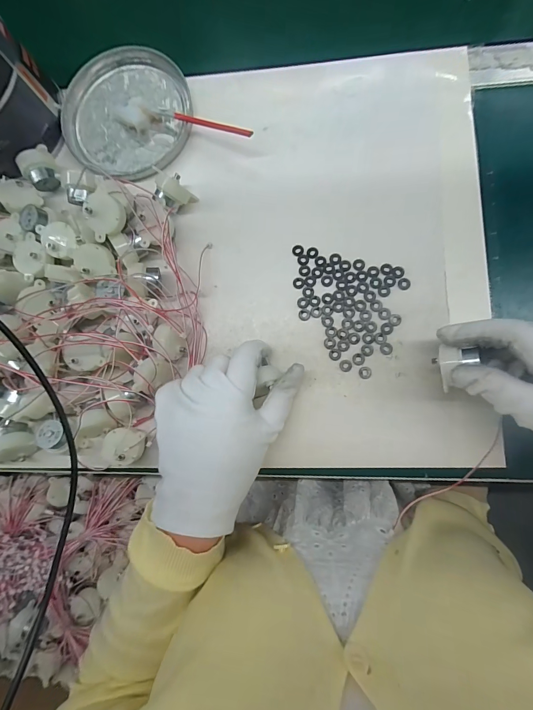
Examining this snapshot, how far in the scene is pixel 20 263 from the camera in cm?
29.8

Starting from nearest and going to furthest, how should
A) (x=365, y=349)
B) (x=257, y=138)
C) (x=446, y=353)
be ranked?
(x=446, y=353) < (x=365, y=349) < (x=257, y=138)

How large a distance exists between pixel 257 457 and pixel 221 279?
16.4 cm

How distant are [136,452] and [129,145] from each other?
29.8cm

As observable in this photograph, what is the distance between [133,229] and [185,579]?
0.287 m

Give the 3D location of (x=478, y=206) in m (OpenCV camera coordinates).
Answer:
(0.187, -0.131, 0.283)

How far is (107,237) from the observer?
0.279 m

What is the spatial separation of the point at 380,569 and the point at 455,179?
1.049 feet

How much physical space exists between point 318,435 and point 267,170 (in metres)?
0.254

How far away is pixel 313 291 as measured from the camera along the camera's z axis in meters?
0.292

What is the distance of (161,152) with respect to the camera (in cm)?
31.9

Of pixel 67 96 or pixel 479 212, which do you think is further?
pixel 67 96

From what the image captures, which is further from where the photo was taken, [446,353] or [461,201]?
[461,201]

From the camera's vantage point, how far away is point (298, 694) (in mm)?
155

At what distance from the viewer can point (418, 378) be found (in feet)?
0.903

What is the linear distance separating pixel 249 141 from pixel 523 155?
245mm

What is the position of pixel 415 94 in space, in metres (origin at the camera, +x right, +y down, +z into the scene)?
(0.134, -0.235, 0.289)

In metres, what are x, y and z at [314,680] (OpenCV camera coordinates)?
(0.024, 0.161, 0.159)

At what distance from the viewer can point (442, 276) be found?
0.924 ft

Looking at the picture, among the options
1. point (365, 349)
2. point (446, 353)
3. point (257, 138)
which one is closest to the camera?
point (446, 353)

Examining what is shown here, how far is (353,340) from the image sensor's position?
0.284 m

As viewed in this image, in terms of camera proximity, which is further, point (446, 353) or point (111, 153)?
point (111, 153)

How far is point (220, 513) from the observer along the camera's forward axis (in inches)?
8.86
